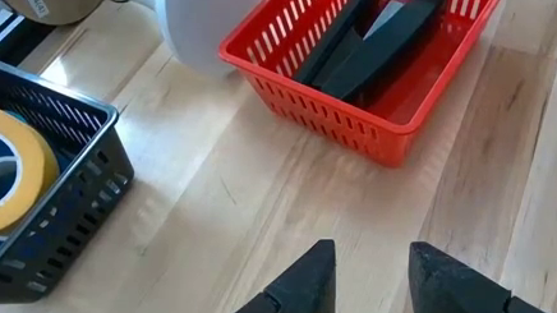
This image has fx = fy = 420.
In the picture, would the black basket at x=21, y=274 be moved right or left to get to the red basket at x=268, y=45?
Right.
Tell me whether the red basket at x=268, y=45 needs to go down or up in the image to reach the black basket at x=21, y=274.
Down.
